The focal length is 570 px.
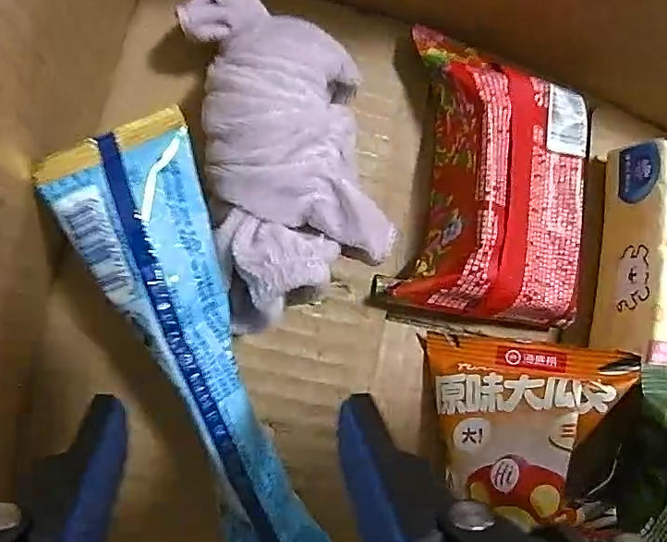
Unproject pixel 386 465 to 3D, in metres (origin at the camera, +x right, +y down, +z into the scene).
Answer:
(0.010, 0.034, 0.097)

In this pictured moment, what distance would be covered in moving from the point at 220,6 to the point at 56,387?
0.131 m

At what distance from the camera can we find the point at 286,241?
0.144 m

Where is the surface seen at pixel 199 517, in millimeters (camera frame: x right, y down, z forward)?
(-42, 82, 171)

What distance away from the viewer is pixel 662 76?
0.188 meters

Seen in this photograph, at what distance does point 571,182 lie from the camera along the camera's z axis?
184 mm

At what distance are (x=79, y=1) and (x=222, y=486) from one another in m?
0.139

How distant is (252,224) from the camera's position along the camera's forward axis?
144 millimetres

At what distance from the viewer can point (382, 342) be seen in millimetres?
196

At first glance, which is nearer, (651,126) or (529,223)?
(529,223)

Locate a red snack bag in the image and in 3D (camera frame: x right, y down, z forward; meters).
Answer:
[501, 194], at (0.053, -0.023, 0.172)

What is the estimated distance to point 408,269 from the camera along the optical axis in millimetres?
193

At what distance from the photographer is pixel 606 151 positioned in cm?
21.6

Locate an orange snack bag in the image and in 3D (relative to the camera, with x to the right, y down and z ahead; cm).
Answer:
[511,424], at (5.8, 4.8, 17.0)

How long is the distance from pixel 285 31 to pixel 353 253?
2.61 inches

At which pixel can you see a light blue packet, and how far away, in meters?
(168,314), 0.130 meters

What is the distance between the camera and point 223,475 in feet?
0.462

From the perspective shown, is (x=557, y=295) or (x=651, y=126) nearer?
(x=557, y=295)

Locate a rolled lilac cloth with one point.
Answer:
[278, 147]

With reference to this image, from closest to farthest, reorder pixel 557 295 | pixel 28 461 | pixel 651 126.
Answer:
pixel 28 461, pixel 557 295, pixel 651 126

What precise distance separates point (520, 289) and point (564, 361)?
0.091 feet
